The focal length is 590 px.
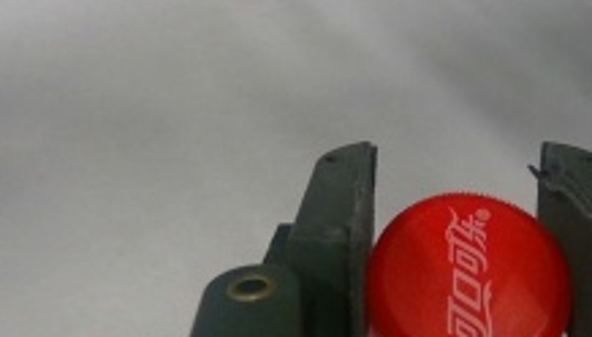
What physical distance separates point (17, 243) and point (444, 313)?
0.15 meters

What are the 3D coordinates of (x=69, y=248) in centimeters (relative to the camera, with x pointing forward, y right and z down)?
(18.3, -6.3, 2.3)

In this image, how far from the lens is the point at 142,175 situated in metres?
0.19

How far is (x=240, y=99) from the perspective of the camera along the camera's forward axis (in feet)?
0.63

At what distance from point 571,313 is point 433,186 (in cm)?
8.1

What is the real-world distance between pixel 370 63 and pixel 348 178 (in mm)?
105

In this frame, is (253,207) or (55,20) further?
(55,20)

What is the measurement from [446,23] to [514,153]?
5.3 cm

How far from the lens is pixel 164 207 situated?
181 millimetres

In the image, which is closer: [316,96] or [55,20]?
[316,96]

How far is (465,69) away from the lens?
17.6 centimetres

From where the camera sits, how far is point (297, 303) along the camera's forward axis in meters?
0.07

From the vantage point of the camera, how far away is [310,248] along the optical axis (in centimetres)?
7.4

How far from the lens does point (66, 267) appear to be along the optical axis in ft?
0.59

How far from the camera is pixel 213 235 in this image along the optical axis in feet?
0.57

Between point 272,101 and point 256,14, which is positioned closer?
point 272,101

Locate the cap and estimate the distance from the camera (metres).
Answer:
(471, 297), 0.078 metres

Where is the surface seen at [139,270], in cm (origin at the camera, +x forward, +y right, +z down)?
(17.3, -4.2, 2.8)
